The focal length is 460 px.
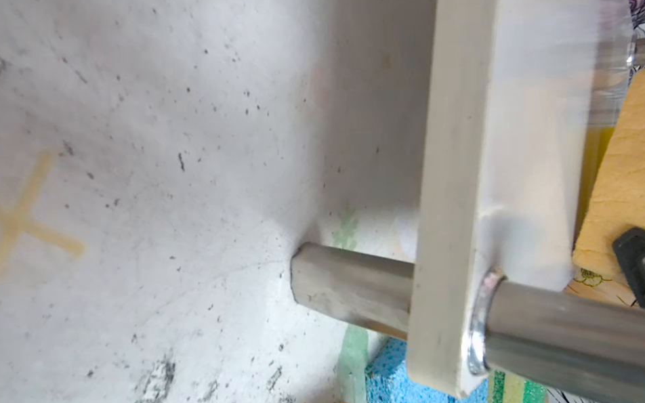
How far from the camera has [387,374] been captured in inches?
9.11

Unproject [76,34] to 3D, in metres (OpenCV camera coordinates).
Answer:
(-0.055, -0.035, 0.096)

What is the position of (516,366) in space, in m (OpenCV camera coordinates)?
(0.052, 0.043, 0.135)

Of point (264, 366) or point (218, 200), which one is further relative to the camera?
point (264, 366)

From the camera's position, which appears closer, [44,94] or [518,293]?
[44,94]

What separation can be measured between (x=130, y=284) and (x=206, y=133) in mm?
46

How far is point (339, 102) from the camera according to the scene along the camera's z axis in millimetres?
190

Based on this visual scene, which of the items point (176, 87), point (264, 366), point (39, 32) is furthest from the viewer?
point (264, 366)

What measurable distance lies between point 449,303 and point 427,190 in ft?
0.10

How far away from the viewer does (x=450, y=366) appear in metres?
0.13

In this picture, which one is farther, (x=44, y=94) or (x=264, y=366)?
(x=264, y=366)

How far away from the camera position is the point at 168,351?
12.5 centimetres

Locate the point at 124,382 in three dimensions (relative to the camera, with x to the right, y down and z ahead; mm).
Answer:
(-53, 45, 113)

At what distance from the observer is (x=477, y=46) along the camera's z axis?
0.411 ft

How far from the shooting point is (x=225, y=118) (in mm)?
137

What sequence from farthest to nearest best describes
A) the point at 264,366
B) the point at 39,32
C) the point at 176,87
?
the point at 264,366 > the point at 176,87 > the point at 39,32

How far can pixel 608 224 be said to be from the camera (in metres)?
0.30

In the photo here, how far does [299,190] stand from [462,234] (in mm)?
64

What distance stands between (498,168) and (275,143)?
69 mm

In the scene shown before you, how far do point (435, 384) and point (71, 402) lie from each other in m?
0.10

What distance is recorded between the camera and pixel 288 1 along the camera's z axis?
0.16 meters

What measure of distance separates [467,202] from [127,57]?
93mm

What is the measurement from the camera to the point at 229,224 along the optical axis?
14.2 cm
